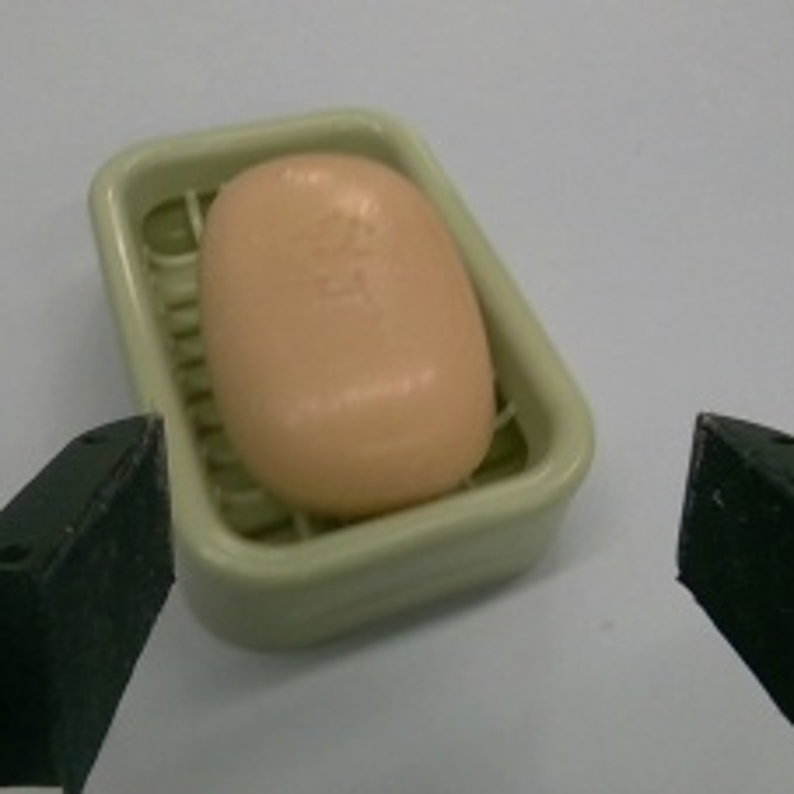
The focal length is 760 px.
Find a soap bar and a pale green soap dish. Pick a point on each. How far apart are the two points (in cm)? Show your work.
Soap bar: pixel (344, 327), depth ≈ 14.3 cm
Pale green soap dish: pixel (292, 578), depth ≈ 12.8 cm
Difference in the image plane ≈ 4.5 cm
Depth difference = 14.3 - 12.8 = 1.5 cm
Straight-line distance = √(difference in the image plane² + depth difference²) = √(4.5² + 1.5²) = 4.7 cm
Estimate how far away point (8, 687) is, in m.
0.068
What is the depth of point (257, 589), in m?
0.129
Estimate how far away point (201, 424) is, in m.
0.158
